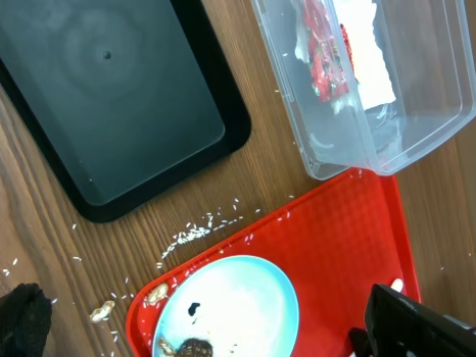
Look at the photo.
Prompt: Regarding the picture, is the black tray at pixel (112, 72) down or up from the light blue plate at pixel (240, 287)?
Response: Up

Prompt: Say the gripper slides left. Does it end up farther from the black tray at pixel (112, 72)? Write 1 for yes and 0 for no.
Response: 0

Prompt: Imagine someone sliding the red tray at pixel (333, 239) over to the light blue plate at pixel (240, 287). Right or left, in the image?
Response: Left

